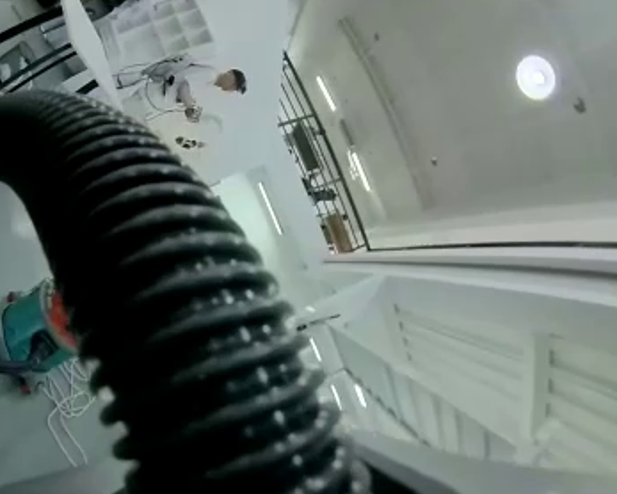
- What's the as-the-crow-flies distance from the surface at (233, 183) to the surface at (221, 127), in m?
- 2.70 m
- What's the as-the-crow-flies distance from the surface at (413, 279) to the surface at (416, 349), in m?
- 1.32 m
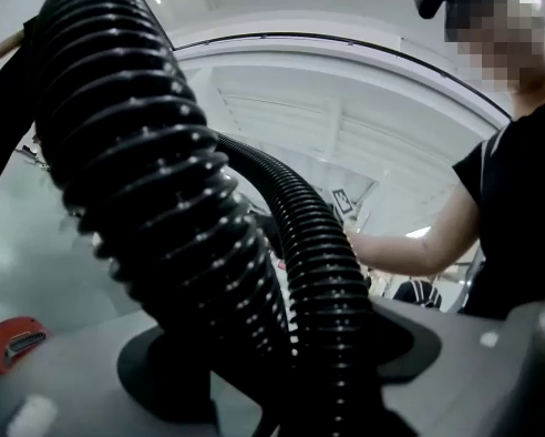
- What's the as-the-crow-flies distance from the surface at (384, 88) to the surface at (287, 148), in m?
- 1.03 m
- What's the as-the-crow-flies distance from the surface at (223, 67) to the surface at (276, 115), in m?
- 1.06 m
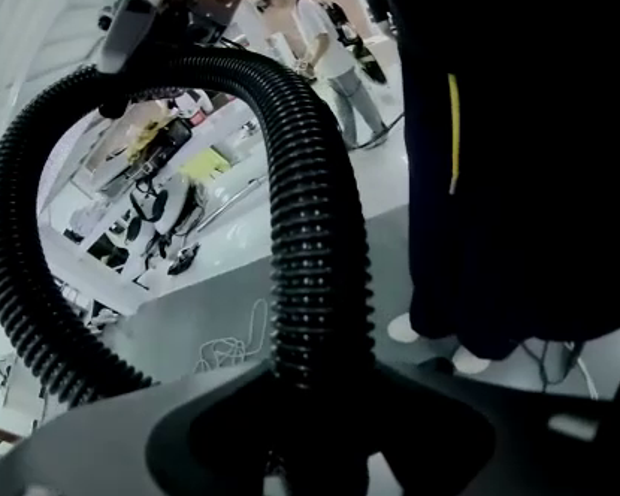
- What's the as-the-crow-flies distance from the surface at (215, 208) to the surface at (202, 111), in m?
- 0.55 m
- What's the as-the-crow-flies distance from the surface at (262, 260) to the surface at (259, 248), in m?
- 0.41 m
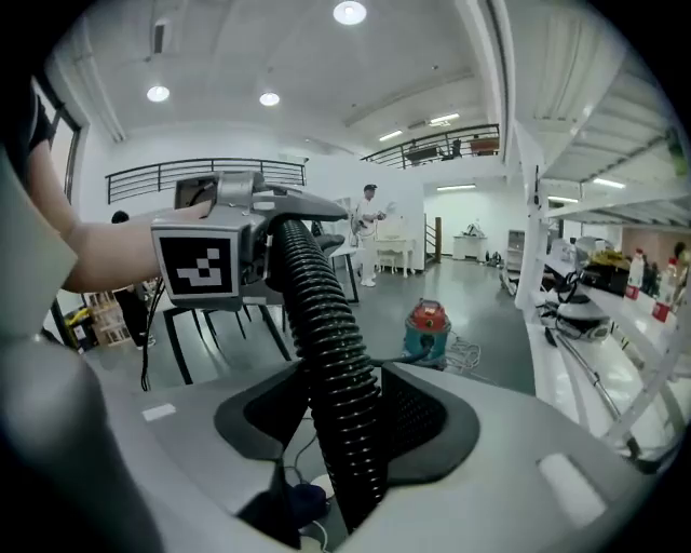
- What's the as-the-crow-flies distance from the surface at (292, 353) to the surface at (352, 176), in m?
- 4.33 m
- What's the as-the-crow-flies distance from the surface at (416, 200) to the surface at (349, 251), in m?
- 2.34 m
